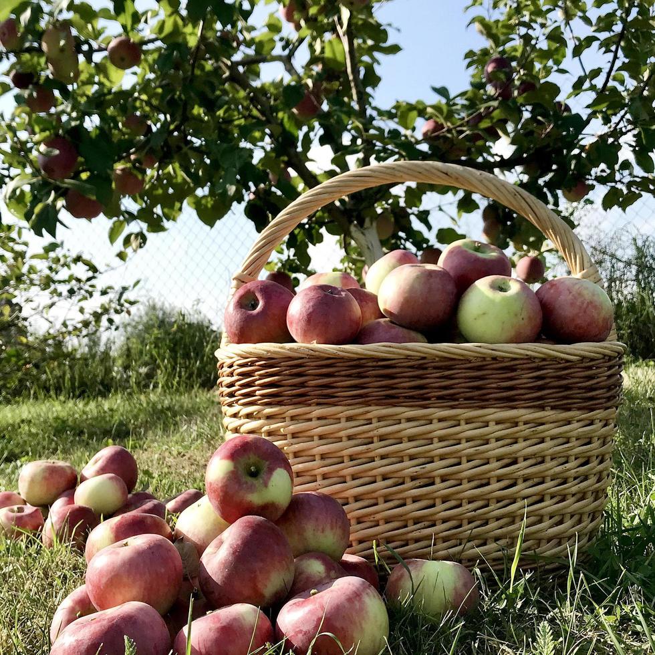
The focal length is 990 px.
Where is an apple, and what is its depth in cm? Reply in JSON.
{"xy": [247, 565], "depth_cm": 76.8}
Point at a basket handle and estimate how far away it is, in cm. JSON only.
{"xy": [416, 175], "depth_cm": 100.4}
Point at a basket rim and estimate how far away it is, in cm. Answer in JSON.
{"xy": [425, 351], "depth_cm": 87.3}
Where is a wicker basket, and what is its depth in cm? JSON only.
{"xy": [437, 413], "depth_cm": 89.1}
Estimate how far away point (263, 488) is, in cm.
82.8
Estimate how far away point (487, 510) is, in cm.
90.2
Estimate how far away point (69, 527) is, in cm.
102.2
